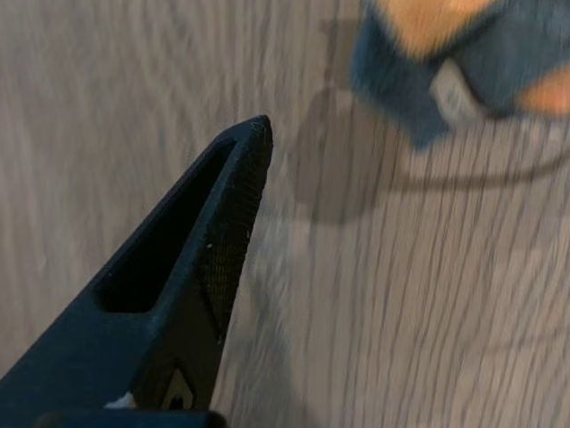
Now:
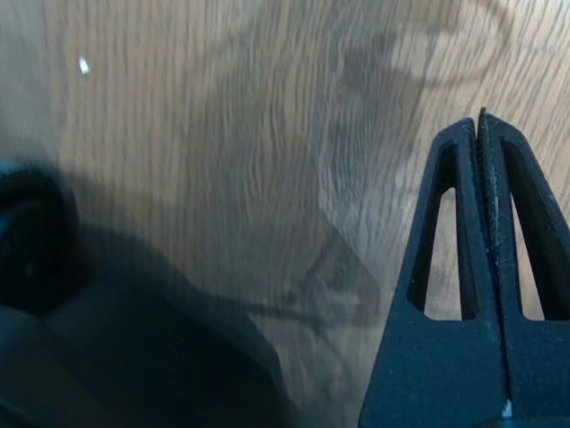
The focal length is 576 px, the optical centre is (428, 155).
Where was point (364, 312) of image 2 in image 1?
out of view
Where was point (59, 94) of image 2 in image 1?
out of view
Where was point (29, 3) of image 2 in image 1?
out of view
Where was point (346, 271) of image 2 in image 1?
out of view
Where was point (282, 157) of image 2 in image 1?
out of view
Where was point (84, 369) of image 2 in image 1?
out of view
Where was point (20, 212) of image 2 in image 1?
out of view
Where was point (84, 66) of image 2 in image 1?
out of view
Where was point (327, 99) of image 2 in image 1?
out of view
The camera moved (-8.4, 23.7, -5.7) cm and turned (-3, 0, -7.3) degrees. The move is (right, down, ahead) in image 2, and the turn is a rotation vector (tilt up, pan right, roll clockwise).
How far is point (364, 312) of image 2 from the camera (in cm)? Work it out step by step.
Same point in image 1: out of view, so can't triangulate
Estimated depth ≈ 51.8 cm
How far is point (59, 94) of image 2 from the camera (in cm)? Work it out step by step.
Same point in image 1: out of view, so can't triangulate
Estimated depth ≈ 44.2 cm
